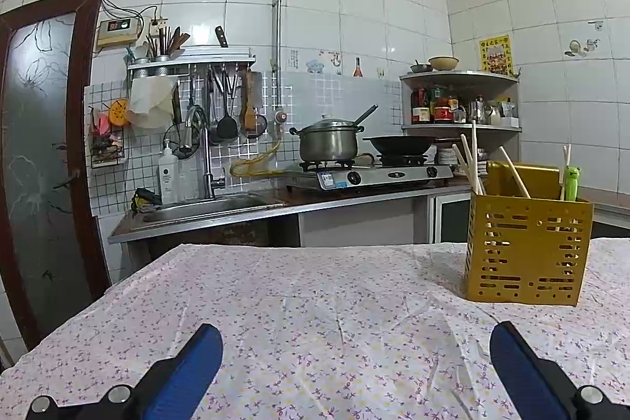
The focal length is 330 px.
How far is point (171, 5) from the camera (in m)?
1.067
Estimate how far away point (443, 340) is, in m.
0.298
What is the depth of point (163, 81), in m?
1.048
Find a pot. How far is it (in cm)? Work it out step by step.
Pixel: (332, 138)
Edge pixels: (333, 118), (344, 160)
Size in the image = sqrt((344 - 333)**2 + (160 - 118)**2) = 43 px
Actual size ~ 17.7 cm
Depth = focal length * actual size / size in the image = 330 * 17.7 / 43 = 135.8 cm
